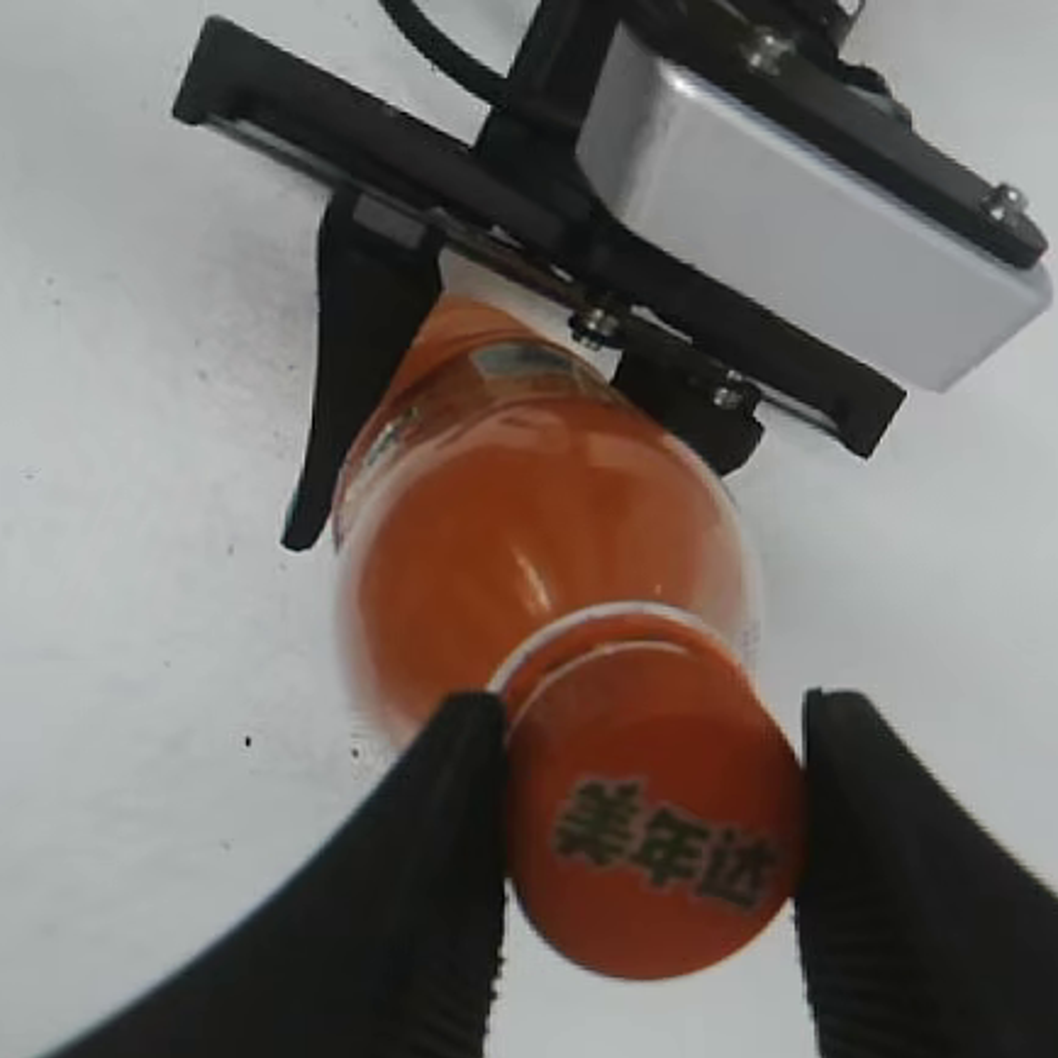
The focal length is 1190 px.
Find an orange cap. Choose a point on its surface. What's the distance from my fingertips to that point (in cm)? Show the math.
Where the fingertips would meet: pixel (657, 792), depth: about 12.1 cm
Orange cap: pixel (654, 805), depth: about 11.0 cm
Ahead = object depth - fingertip depth = 11.0 - 12.1 = -1.1 cm
Right of the fingertips: about 0.0 cm
Down from the fingertips: about -0.1 cm
Straight-line distance = sqrt(ahead^2 + right^2 + down^2) = sqrt((-1.1)^2 + 0.0^2 + (-0.1)^2) = 1.1 cm
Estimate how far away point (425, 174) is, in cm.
25.4
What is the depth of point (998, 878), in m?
0.084
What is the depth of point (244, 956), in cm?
7.6
